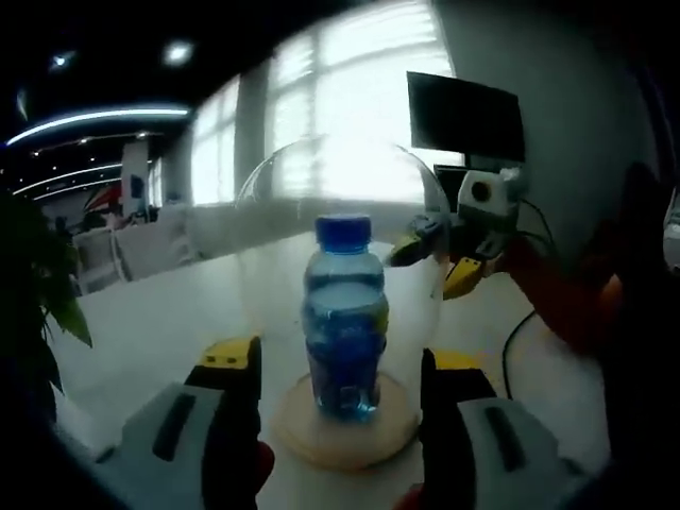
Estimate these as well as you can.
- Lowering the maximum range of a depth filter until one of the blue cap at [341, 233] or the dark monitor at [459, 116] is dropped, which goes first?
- The dark monitor
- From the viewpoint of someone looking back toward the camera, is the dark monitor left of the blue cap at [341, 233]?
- Yes
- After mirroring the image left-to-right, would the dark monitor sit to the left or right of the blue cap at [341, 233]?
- Left
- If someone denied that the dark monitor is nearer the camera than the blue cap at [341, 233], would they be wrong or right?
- Right
